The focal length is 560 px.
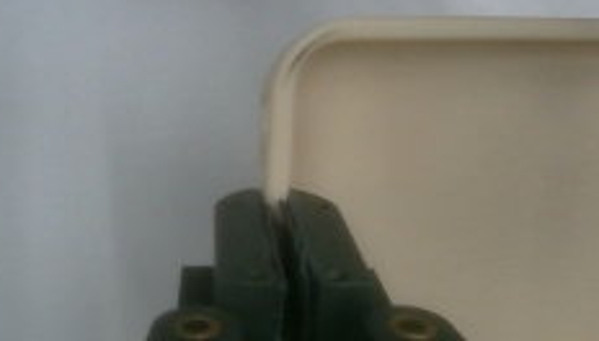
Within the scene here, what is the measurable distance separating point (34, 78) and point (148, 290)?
0.089m

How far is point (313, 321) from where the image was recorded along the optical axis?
0.076m

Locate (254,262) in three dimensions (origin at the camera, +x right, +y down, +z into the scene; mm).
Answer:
(-7, 13, 81)

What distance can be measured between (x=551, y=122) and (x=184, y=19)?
0.138m

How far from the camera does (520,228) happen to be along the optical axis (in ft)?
0.472

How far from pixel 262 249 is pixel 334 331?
1.7 centimetres

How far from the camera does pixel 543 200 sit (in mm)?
145

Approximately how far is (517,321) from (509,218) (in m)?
0.025

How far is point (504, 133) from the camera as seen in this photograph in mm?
141

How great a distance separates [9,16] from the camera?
20.2 cm

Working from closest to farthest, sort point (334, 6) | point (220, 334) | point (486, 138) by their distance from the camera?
point (220, 334)
point (486, 138)
point (334, 6)

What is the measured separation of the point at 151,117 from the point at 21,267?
0.226ft

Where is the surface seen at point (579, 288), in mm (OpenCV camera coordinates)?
(68, 29, 147)

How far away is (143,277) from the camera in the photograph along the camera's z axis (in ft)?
0.586

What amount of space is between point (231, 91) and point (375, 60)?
0.093 meters

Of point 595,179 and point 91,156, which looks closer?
point 595,179

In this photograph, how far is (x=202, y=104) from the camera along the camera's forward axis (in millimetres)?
208

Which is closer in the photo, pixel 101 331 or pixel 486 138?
pixel 486 138

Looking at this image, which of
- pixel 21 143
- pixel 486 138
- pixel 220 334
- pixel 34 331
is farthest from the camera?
pixel 21 143

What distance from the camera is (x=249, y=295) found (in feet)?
0.249

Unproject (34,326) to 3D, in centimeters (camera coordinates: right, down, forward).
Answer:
(-8.3, 4.9, 16.4)

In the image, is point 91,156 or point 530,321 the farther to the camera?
point 91,156

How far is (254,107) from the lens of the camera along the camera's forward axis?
0.213m
